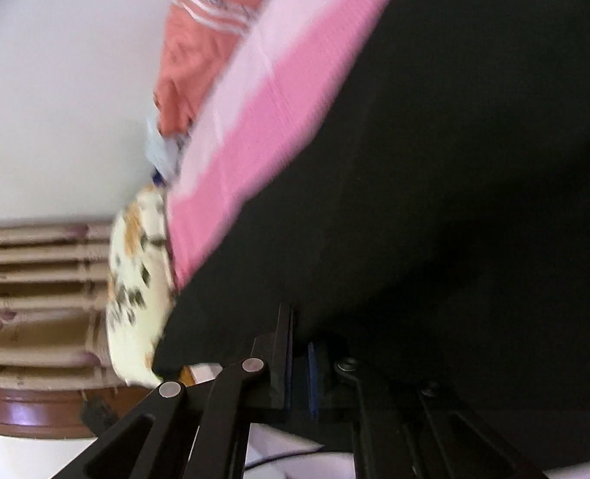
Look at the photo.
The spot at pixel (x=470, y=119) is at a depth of 10 centimetres.
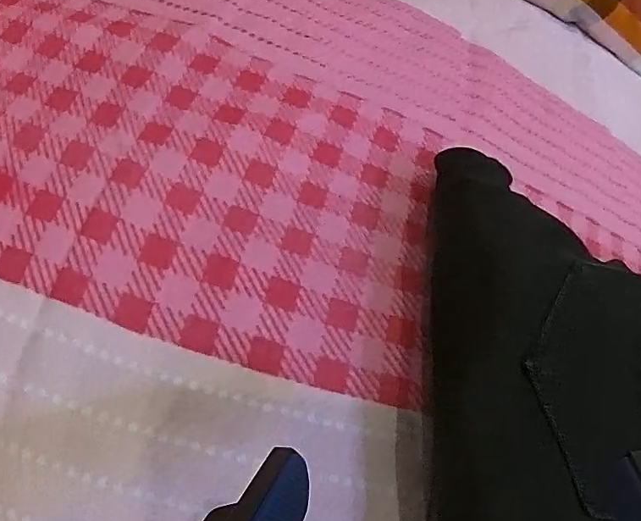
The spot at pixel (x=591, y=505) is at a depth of 16 centimetres.
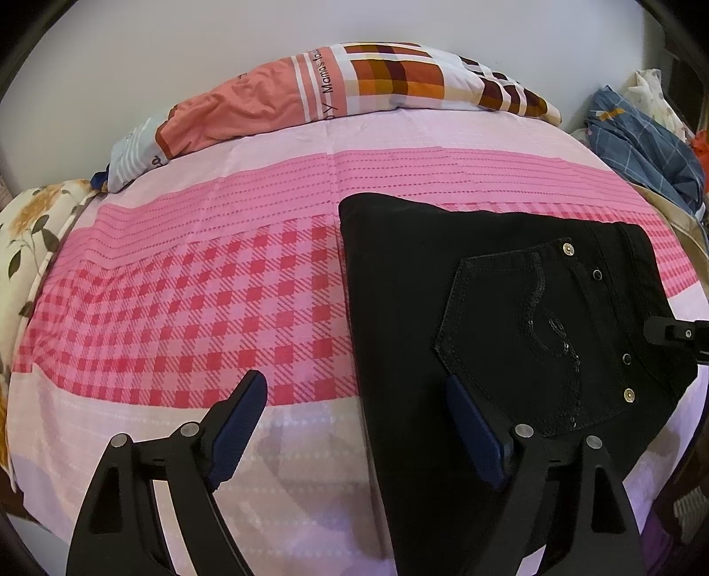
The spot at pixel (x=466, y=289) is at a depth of 14 centimetres.
